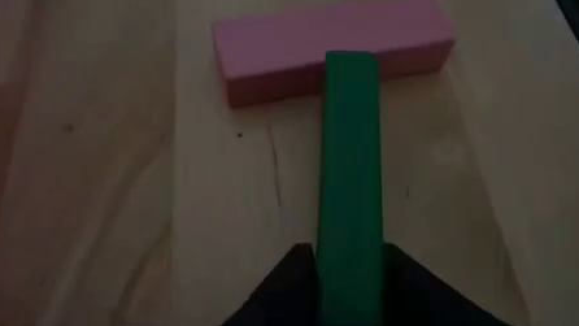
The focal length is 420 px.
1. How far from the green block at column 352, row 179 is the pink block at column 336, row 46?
roughly 4.7 cm
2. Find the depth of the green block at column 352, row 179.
roughly 9.8 cm
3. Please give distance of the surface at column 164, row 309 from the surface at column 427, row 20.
roughly 11.1 cm
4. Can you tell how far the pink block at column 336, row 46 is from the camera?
roughly 12.5 cm
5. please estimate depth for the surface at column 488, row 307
roughly 10.0 cm
